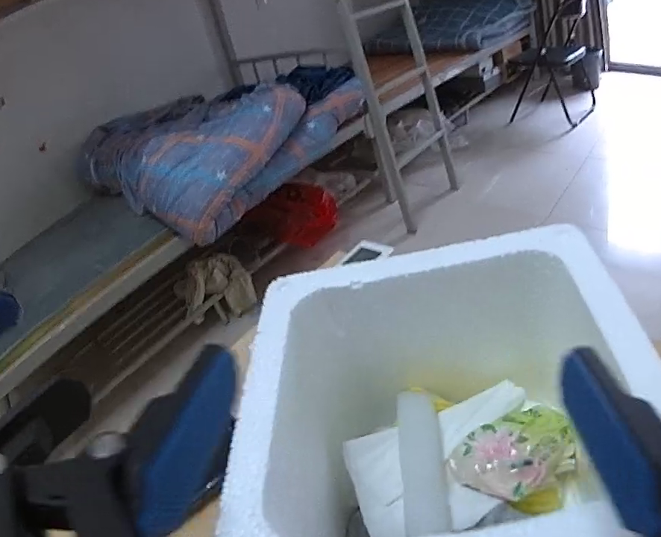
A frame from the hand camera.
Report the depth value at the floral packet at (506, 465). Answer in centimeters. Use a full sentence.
Seen from the camera, the floral packet at (506, 465) lies at a depth of 20 cm.
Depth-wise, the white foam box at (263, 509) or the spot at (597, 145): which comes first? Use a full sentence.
Comparing how far the white foam box at (263, 509) and the spot at (597, 145) are from the camera, the nearer is the white foam box at (263, 509).
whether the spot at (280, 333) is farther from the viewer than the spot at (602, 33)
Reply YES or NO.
NO
